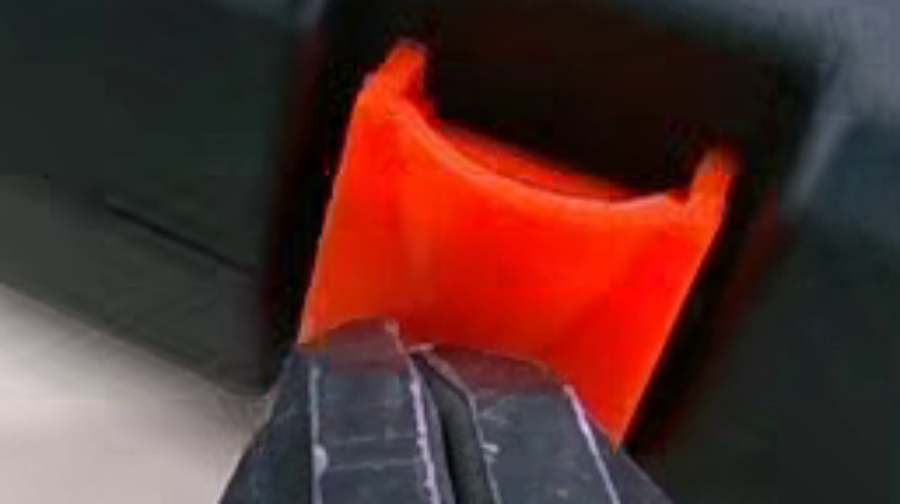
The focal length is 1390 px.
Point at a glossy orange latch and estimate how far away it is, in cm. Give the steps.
Position in the image: (513, 246)
Opposite edges: (335, 185), (686, 307)
Size in the image = √((686 − 335)² + (307 − 185)²) = 372 px
Physical size ≈ 2.7 cm
Distance from the camera = focal length × physical size / size in the image = 1390 × 2.7 / 372 = 10.1 cm
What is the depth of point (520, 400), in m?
0.087
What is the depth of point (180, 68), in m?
0.108
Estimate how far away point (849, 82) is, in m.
0.093
